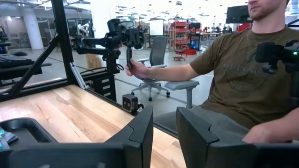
<question>If I drew a straight line from the seated person @ <243, 70> to point <71, 134>, how long would it be?</question>
<answer>Roughly 24.0 inches</answer>
<question>Estimate the real-world distance between point <252, 111> and point <115, 102>.</question>
<answer>Roughly 19.7 inches</answer>
<question>In this photo, does the seated person @ <243, 70> lie less than 47 inches from the point the shot was taken from? True or false?</question>
<answer>True</answer>
<question>Camera distance of point <71, 134>?</question>
<answer>Roughly 14.8 inches</answer>
